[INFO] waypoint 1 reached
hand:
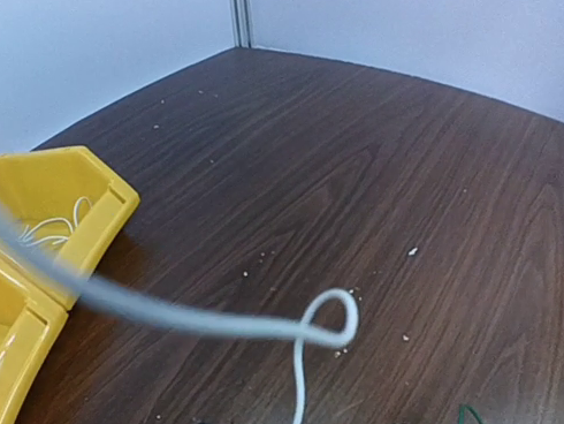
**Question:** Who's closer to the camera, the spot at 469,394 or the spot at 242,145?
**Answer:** The spot at 469,394.

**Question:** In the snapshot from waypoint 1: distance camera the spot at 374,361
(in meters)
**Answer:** 0.212m.

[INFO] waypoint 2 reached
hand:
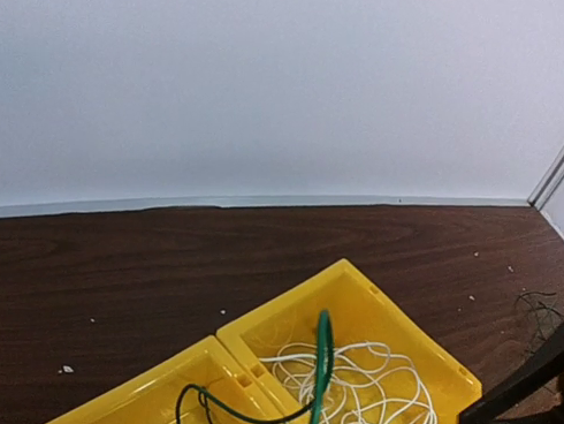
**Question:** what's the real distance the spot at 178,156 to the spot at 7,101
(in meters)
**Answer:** 0.190m.

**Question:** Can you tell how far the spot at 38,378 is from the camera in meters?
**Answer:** 0.232m.

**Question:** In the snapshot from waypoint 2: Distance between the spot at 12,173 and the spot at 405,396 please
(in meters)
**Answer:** 0.434m.

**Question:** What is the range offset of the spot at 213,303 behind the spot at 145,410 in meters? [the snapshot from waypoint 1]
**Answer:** 0.059m.

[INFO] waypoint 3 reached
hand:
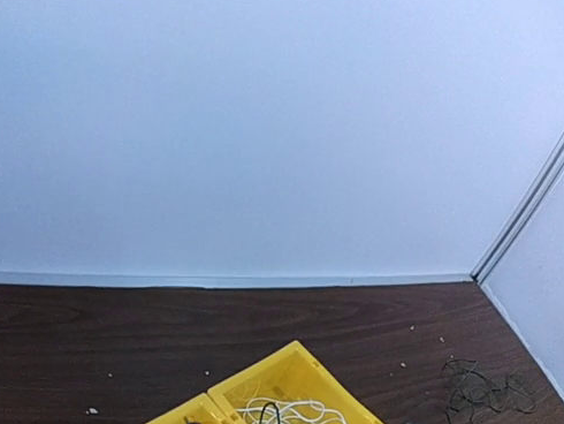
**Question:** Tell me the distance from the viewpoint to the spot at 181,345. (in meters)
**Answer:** 0.433m.

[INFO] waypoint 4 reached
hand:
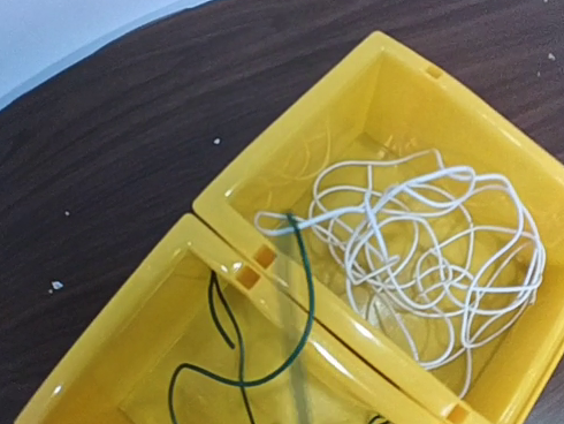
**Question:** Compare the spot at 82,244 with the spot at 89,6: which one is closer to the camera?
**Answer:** The spot at 82,244.

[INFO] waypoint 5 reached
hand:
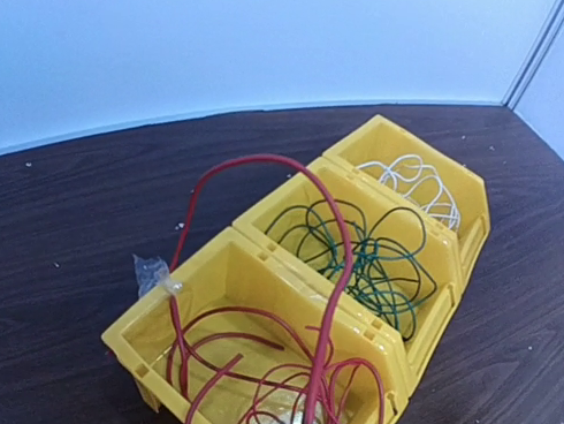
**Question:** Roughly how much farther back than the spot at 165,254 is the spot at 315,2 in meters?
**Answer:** 0.124m.

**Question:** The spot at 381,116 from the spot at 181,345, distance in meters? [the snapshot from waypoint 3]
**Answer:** 0.380m.

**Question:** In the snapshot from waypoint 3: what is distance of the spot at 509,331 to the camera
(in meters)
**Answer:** 0.648m.

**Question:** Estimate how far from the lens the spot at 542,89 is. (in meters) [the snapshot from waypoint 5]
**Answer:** 0.710m.

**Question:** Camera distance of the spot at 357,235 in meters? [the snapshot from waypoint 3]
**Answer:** 0.607m.

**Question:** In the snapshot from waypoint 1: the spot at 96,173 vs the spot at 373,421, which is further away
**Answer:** The spot at 96,173.

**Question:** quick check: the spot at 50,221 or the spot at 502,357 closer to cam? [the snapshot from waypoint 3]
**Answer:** The spot at 50,221.

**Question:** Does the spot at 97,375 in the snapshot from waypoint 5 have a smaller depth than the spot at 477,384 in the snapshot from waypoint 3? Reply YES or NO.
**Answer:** YES.

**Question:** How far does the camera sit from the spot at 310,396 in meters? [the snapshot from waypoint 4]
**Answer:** 0.186m.

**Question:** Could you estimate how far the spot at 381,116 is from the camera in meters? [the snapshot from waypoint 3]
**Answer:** 0.486m.

